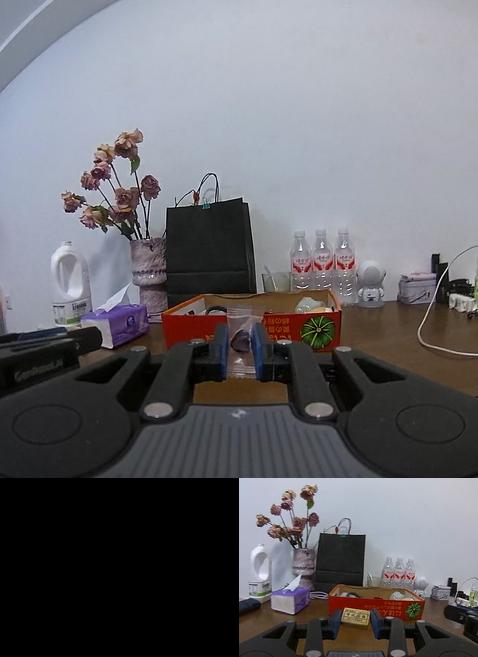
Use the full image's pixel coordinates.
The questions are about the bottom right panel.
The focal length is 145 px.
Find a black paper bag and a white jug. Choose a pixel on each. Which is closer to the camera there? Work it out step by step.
Black paper bag: pixel (340, 560), depth ≈ 72.2 cm
White jug: pixel (260, 571), depth ≈ 50.5 cm
Comparison: 50.5 < 72.2
Answer: white jug
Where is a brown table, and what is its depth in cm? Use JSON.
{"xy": [260, 627], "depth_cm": 31.1}
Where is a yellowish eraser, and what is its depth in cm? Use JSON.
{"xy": [355, 618], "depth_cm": 14.5}
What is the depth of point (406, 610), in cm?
44.8
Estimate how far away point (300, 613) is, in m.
0.446
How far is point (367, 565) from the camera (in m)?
0.827
